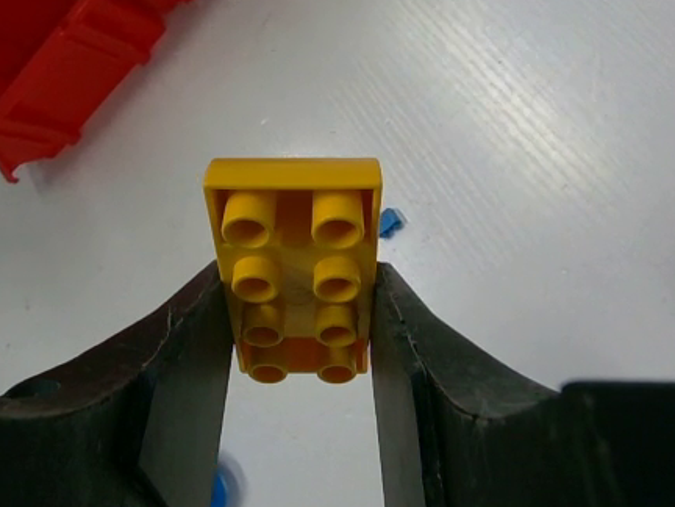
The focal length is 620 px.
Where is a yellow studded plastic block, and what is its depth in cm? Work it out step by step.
Position in the image: (291, 227)
Edges: (219, 270), (375, 270)
Size in the image = 375 − 219 = 156 px
True size ≈ 3.2 cm
Depth = focal length × true size / size in the image = 620 × 3.2 / 156 = 12.7 cm
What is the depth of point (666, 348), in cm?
28.9
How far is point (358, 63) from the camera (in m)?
0.378
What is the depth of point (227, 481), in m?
0.392
